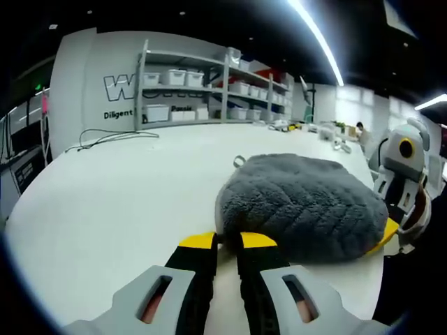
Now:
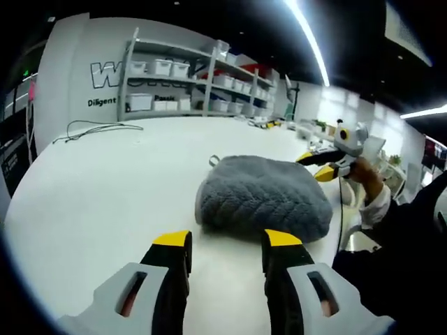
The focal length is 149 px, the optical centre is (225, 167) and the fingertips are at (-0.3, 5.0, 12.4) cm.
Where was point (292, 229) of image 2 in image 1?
[343, 242]
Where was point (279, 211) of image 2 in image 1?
[328, 219]
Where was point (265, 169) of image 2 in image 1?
[302, 166]
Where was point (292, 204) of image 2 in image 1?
[343, 208]
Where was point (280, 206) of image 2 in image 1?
[328, 212]
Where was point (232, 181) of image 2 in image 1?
[262, 181]
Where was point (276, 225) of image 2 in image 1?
[323, 238]
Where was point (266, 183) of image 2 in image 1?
[307, 181]
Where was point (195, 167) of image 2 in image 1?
[216, 172]
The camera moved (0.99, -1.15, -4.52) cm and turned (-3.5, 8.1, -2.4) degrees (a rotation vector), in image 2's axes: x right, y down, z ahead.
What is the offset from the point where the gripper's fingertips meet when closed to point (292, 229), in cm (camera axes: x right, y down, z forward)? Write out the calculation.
Same point in image 1: (343, 242)
Lens distortion: too large to triangulate
Estimated depth: about 15.0 cm
Right of the camera: about 7.7 cm
Down from the camera: about 7.3 cm
From the fingertips = (right, down, depth) - fingertips = (7.7, 7.3, 15.0) - (-0.3, 5.0, 12.4) = (8.0, 2.3, 2.6) cm
Would closing now pinch that exact spot? no
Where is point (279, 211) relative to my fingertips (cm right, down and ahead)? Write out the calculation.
Same point in image 1: (328, 219)
Lens distortion: too large to triangulate
Estimated depth: about 15.3 cm
Right of the camera: about 6.0 cm
Down from the camera: about 4.9 cm
From the fingertips = (right, down, depth) - fingertips = (6.0, 4.9, 15.3) - (-0.3, 5.0, 12.4) = (6.3, -0.1, 2.9) cm
Would closing now pinch that exact spot? no
